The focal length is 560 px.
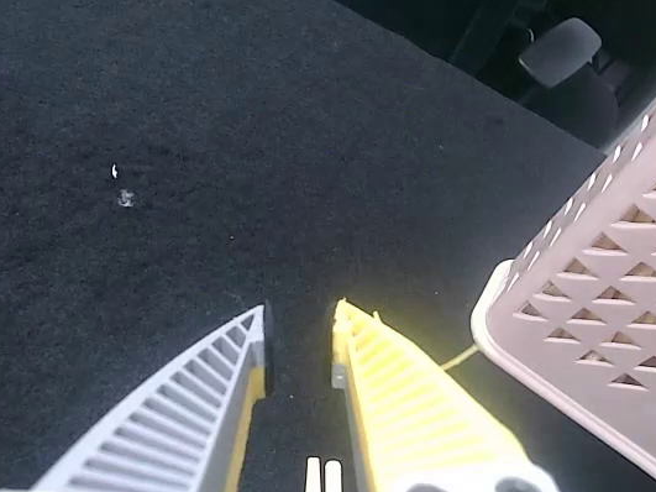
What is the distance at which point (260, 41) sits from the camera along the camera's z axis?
35.8cm

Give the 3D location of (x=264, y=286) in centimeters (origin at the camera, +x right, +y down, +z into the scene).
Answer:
(-2.7, 1.7, 24.3)

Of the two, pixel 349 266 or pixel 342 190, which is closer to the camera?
pixel 349 266

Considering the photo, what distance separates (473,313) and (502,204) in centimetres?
9.4

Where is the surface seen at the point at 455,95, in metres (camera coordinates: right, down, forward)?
(0.091, -0.107, 0.398)

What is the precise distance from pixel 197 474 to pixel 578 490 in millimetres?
204

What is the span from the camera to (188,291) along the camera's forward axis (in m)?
0.229

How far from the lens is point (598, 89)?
0.849m

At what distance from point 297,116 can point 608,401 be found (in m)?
0.213

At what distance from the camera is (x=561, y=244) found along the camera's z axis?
0.219 meters

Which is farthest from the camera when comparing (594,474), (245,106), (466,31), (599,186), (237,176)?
(466,31)

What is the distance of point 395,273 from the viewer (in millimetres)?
273

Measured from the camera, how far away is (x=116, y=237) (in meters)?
0.233

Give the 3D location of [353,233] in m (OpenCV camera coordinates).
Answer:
(0.013, -0.007, 0.281)

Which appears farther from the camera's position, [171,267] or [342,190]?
[342,190]

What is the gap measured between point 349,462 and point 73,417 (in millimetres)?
96

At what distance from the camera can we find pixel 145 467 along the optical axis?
8.3cm

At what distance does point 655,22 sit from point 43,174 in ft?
3.347

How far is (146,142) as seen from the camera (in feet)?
0.891

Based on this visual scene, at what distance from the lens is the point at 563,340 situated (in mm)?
236

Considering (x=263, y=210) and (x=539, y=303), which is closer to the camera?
(x=539, y=303)

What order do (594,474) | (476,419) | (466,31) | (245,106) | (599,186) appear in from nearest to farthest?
(476,419), (599,186), (594,474), (245,106), (466,31)

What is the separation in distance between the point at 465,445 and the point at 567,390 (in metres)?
0.184
